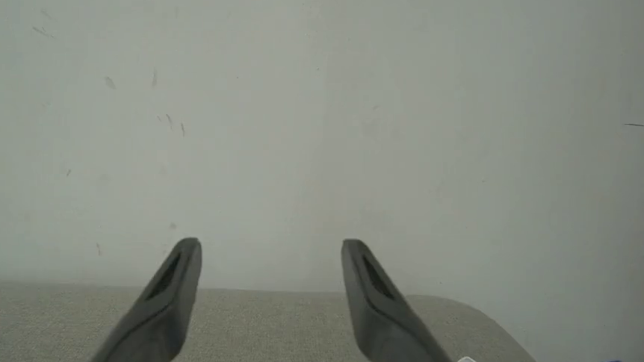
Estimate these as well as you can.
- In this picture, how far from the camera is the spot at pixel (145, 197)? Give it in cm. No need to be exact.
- about 53 centimetres
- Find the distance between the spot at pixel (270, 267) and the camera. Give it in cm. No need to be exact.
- about 59 centimetres
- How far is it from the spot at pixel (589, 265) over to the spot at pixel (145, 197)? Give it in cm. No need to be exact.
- about 70 centimetres
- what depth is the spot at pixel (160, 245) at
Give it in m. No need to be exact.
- about 0.56 metres
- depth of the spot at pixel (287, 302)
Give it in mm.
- about 443 millimetres
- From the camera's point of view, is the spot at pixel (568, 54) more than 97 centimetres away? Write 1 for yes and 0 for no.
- 0
